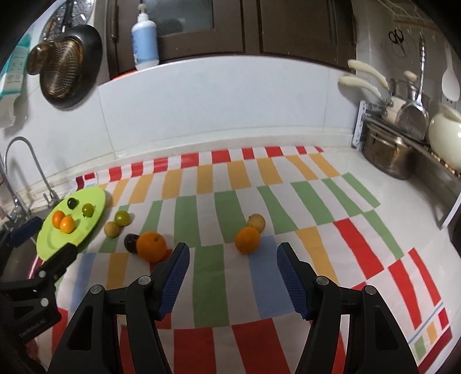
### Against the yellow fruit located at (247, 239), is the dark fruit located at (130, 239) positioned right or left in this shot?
left

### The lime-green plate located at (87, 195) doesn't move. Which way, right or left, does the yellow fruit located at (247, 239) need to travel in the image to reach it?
left

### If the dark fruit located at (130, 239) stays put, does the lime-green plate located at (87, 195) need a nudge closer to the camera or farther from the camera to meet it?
closer

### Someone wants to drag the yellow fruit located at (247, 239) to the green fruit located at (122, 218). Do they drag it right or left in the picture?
left

